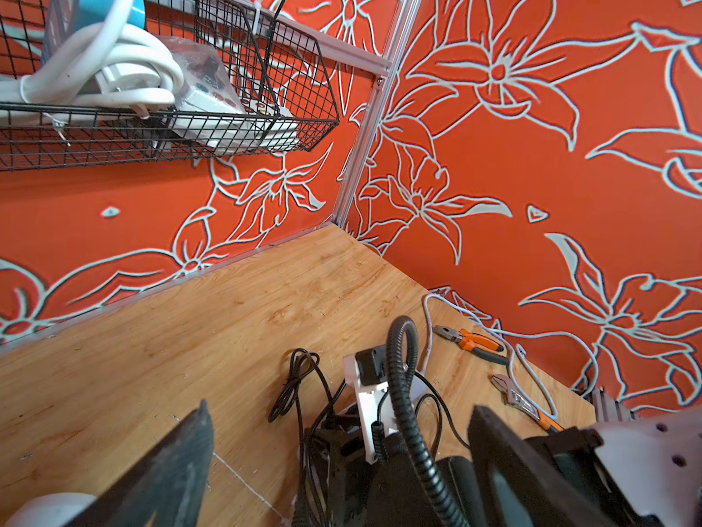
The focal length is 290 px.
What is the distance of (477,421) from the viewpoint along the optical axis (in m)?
0.093

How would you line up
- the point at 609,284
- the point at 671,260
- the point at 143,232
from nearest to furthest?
1. the point at 143,232
2. the point at 671,260
3. the point at 609,284

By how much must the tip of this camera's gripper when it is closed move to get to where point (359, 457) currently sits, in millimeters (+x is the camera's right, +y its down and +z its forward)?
(11, 111, 167)

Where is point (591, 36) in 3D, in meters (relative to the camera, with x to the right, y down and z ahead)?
(0.418, -0.370, 0.521)

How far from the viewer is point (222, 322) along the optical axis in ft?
1.547

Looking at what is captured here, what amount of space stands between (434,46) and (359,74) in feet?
0.580

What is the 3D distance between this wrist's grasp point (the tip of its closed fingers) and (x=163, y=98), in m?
0.200

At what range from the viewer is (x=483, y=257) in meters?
0.734

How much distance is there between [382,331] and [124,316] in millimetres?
429

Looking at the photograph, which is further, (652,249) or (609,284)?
(609,284)

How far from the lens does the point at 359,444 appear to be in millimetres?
283

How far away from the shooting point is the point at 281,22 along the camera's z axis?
0.391m

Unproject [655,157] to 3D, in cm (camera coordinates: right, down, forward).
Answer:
(52.4, -17.2, 52.8)

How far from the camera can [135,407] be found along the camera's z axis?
0.342 metres

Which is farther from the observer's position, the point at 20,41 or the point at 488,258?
the point at 488,258

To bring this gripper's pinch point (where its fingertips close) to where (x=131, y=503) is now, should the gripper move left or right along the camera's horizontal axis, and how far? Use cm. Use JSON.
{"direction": "left", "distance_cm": 4.2}

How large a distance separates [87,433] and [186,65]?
14.51 inches

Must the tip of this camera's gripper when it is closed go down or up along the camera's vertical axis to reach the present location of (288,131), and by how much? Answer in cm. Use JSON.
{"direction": "up", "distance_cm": 19.3}

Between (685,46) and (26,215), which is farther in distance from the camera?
(685,46)

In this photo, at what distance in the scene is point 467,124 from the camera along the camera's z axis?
0.666 meters

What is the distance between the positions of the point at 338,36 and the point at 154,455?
0.648 m

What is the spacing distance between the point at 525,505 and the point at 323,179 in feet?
2.430

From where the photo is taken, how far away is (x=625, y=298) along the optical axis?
61.2cm

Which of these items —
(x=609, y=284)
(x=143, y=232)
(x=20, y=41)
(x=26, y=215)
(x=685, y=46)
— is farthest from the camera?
(x=609, y=284)

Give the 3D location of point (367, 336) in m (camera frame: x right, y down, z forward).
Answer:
(0.029, 0.127, 0.560)

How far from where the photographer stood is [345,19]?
0.538m

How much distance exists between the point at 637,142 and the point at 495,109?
24.3 centimetres
